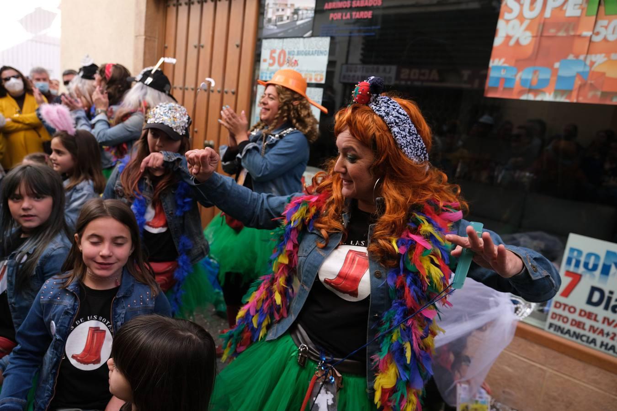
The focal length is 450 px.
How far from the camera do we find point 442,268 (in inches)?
67.1

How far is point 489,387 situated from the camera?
326 centimetres

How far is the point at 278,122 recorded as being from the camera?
3230 millimetres

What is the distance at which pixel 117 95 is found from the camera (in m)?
4.44

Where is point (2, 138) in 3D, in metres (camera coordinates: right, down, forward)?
(-3.28, -0.72, 4.87)

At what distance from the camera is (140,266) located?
2043mm

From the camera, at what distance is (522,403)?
130 inches

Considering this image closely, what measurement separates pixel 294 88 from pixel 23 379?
2.31 meters

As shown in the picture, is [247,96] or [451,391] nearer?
[451,391]

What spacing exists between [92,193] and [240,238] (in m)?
1.10

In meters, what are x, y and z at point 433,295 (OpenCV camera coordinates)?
(0.48, 0.35, 1.75)

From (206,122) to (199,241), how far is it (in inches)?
123

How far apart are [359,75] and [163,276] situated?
263 centimetres

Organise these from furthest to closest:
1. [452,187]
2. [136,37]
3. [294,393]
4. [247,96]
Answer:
1. [136,37]
2. [247,96]
3. [452,187]
4. [294,393]

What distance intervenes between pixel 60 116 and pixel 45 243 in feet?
8.64

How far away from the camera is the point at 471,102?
3539 millimetres

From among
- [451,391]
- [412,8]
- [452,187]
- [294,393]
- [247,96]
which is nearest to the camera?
[294,393]

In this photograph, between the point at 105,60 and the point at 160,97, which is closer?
the point at 160,97

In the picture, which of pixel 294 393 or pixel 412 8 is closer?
pixel 294 393

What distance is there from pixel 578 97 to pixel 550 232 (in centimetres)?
96

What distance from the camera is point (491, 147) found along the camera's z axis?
3514 mm

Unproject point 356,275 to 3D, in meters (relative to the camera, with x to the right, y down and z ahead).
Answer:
(0.18, 0.27, 1.73)

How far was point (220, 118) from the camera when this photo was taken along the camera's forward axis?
544 cm
